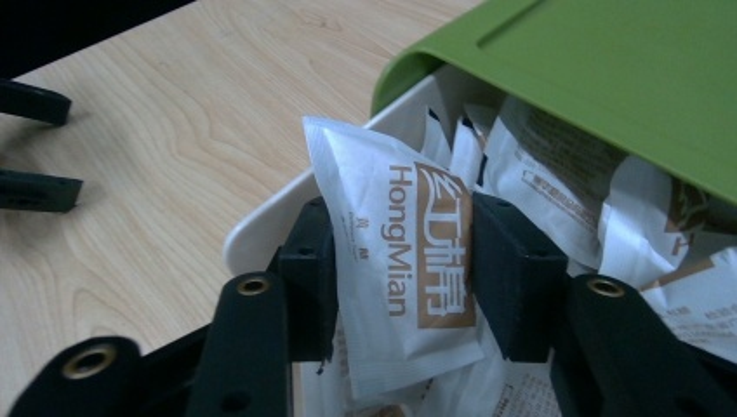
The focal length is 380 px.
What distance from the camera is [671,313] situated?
0.075m

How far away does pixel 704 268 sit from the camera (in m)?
0.075

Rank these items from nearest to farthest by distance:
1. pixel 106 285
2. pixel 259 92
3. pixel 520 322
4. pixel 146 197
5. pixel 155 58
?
pixel 520 322 → pixel 106 285 → pixel 146 197 → pixel 259 92 → pixel 155 58

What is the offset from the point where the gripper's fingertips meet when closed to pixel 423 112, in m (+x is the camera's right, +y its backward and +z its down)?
(0.009, -0.009, -0.037)

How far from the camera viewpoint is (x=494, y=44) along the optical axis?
0.370 feet

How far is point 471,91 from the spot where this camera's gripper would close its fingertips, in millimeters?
57

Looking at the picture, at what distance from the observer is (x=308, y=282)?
7.2 cm

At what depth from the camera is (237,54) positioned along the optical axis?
340mm

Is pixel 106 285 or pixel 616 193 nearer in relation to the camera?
pixel 616 193

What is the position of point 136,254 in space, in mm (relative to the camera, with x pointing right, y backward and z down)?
(-137, -223, 28)

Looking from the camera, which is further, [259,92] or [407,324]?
[259,92]

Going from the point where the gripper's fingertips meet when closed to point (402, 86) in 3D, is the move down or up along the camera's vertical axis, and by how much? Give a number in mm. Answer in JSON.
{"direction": "up", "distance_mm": 44}

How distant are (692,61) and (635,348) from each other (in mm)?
97

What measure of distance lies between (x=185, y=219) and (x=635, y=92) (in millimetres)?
233

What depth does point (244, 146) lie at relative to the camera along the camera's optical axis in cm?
27.1

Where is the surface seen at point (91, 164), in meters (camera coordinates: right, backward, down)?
(-0.198, -0.268, -0.031)

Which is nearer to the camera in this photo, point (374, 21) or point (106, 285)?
point (106, 285)

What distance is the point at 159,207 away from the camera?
242 mm

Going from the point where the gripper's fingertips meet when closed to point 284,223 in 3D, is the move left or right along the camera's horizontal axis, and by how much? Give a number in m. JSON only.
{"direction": "left", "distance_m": 0.028}

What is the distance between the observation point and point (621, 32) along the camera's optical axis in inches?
4.55

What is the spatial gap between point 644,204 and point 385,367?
0.250 ft

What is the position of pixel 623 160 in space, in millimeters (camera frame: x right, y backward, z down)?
(70, -103, -13)

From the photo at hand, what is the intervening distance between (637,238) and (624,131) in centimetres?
2.9

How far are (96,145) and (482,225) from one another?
0.304m

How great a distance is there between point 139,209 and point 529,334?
0.247 metres

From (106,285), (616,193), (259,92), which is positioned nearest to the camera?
(616,193)

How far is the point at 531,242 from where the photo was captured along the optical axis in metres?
0.074
